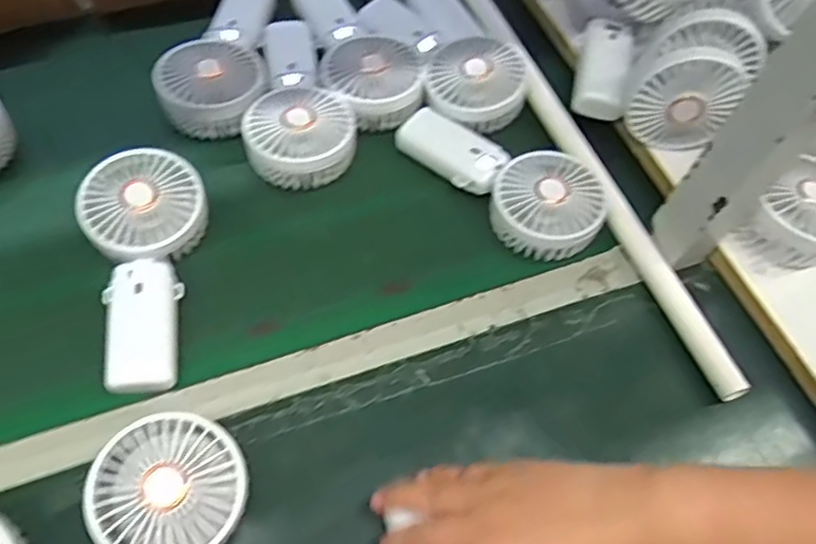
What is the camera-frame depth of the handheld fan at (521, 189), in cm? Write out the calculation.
Opposite edges: (425, 107), (584, 250)
Physical span parallel to the image plane ≈ 17.8 cm
Span in the image = sqrt((584 - 425)^2 + (250 - 107)^2) = 214 px
Focal length ≈ 640 px
Depth = focal length * physical span / span in the image = 640 * 17.8 / 214 = 53.2 cm
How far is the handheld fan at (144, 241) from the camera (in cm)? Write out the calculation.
Opposite edges: (131, 148), (172, 388)
Physical span parallel to the image plane ≈ 17.9 cm
Span in the image = sqrt((172 - 131)^2 + (388 - 148)^2) = 243 px
Depth = focal length * physical span / span in the image = 640 * 17.9 / 243 = 47.1 cm
